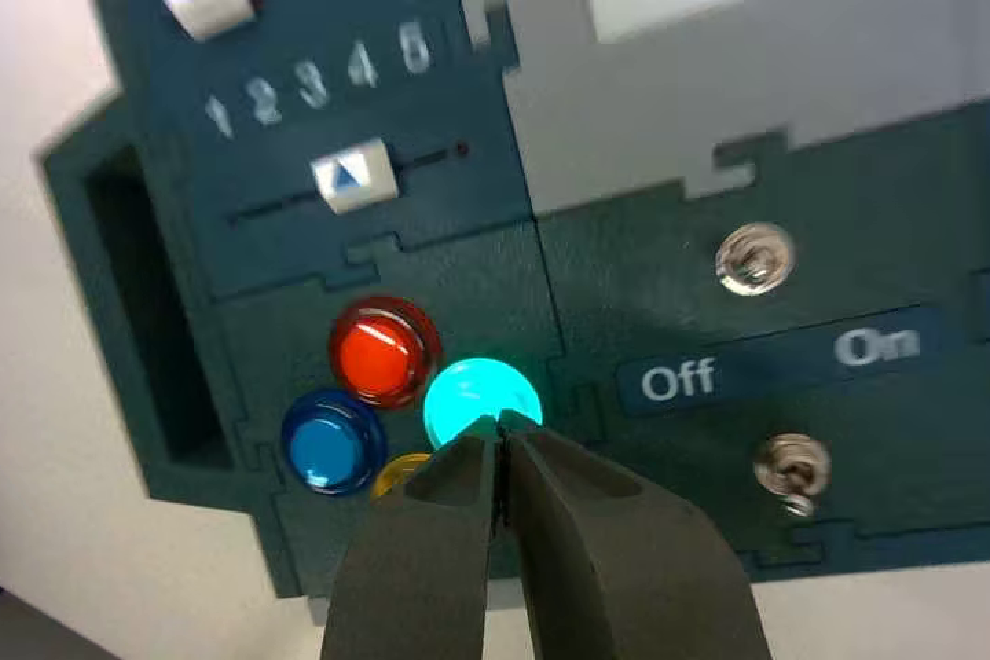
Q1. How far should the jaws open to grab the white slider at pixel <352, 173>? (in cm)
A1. 1.9 centimeters.

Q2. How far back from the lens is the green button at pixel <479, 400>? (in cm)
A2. 15.6 centimeters.

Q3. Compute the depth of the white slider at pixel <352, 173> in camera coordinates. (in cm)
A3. 14.5 centimeters.

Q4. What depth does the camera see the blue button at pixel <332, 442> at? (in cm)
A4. 16.6 centimeters.

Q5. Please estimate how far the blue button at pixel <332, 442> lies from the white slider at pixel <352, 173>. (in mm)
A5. 75 millimeters.

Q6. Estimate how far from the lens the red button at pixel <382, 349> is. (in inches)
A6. 6.2 inches.

